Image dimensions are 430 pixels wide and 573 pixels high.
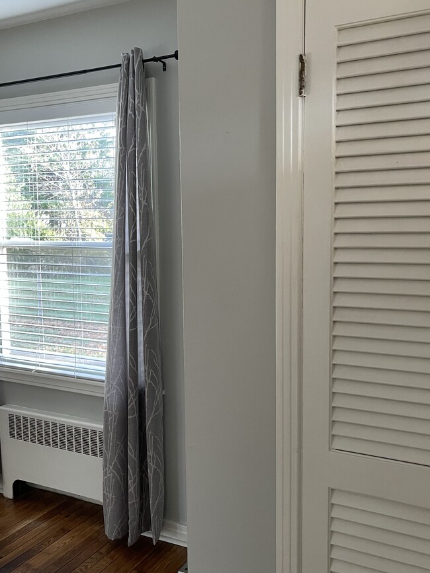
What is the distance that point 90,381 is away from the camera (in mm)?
2799

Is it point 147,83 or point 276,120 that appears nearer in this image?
point 276,120

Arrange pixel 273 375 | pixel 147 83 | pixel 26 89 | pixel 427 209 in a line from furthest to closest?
1. pixel 26 89
2. pixel 147 83
3. pixel 273 375
4. pixel 427 209

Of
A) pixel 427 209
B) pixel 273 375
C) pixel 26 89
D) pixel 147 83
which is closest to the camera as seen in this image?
pixel 427 209

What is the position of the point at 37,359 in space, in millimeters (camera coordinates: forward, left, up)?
(3006, 995, -408)

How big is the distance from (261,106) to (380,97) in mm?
304

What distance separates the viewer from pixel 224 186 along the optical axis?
52.1 inches

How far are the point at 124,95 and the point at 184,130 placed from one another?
1235mm

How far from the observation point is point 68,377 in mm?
2877

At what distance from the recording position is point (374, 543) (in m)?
1.12

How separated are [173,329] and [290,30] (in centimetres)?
167

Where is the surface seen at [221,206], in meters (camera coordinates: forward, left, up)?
(1.33, -0.02, 0.20)

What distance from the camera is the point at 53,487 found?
9.67ft

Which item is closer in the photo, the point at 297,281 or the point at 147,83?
the point at 297,281

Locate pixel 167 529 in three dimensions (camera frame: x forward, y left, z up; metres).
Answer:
(2.68, 0.24, -1.21)

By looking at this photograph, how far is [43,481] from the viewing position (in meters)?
2.97

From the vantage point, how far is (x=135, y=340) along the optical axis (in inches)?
98.4

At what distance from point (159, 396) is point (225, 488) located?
1168 millimetres

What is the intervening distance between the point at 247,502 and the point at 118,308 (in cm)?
133

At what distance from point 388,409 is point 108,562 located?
1908 millimetres

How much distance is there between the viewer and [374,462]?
1099 millimetres

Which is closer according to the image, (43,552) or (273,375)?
(273,375)

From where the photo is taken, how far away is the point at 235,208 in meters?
1.31
